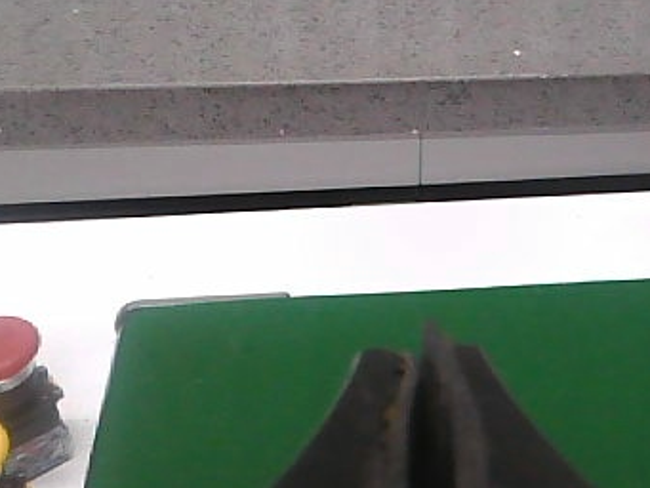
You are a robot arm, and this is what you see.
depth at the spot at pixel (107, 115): 579mm
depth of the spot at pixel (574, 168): 622mm
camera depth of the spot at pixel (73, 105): 575mm
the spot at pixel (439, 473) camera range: 106mm
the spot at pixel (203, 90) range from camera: 569mm
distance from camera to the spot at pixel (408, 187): 631mm
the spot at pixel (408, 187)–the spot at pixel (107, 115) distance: 199mm
